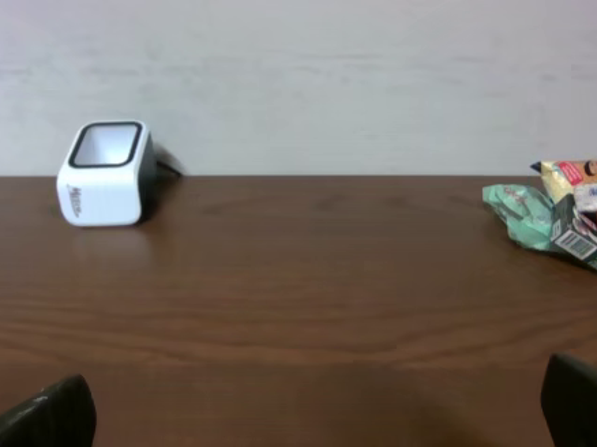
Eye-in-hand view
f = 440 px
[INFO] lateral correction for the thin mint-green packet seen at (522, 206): Right.
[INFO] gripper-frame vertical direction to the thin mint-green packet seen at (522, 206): Down.
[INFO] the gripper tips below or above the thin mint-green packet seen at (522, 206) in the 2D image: Below.
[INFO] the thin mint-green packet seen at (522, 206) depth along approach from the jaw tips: 0.369 meters.
